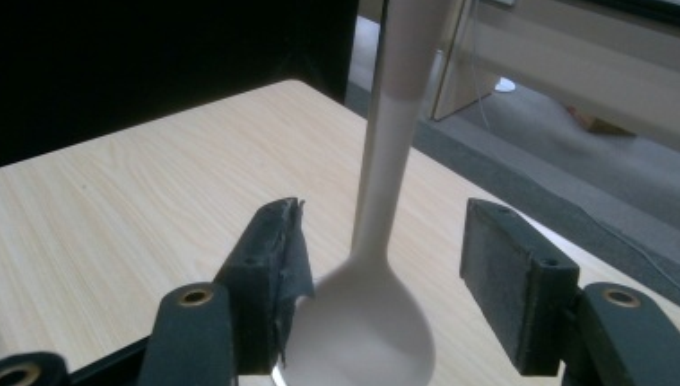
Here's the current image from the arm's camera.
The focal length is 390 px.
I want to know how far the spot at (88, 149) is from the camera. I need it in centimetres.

about 51.1 cm

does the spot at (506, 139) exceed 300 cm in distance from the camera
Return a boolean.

false

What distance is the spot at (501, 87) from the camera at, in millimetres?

about 2028 mm

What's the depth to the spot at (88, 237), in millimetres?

about 405 mm

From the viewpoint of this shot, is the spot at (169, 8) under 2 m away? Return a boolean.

true

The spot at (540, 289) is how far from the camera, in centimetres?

about 7.0 cm

